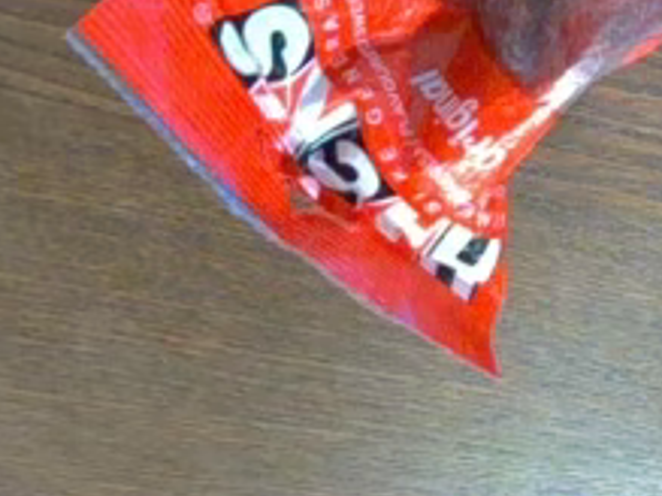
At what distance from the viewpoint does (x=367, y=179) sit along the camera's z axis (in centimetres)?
20.8

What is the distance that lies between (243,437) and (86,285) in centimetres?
5.7

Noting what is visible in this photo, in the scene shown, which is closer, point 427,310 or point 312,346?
point 427,310

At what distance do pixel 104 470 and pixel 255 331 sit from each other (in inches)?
2.17

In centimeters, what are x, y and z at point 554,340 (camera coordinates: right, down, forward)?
(6.0, 2.5, 25.9)

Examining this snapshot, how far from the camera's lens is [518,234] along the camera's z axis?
0.252 m

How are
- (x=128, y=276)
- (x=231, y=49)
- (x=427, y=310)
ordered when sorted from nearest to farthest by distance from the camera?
(x=231, y=49), (x=427, y=310), (x=128, y=276)

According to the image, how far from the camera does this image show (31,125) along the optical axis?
0.237m

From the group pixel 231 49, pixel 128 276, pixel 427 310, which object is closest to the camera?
pixel 231 49

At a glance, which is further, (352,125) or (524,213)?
(524,213)

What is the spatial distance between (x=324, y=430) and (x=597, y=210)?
9.2 cm

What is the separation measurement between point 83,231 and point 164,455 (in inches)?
2.47

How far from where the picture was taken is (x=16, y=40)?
23.2 centimetres

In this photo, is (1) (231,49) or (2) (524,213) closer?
(1) (231,49)

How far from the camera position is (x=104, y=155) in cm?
24.0

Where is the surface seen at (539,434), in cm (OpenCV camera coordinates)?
(5.7, 5.1, 26.5)

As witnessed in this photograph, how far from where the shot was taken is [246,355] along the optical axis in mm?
254

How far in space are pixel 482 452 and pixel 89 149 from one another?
129 millimetres

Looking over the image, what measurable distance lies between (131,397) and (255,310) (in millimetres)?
40

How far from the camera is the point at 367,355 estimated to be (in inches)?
10.10

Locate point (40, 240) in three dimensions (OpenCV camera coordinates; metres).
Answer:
(-0.071, -0.002, 0.244)

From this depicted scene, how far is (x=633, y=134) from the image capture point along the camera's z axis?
24.8cm

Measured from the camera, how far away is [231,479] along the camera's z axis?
0.262m
